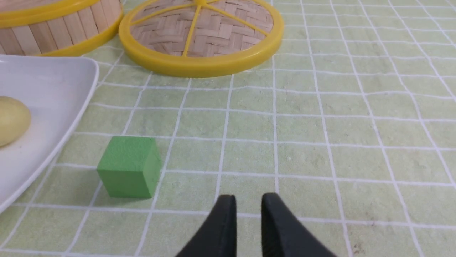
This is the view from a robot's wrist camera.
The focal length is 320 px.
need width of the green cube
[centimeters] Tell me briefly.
About 5.2 cm.

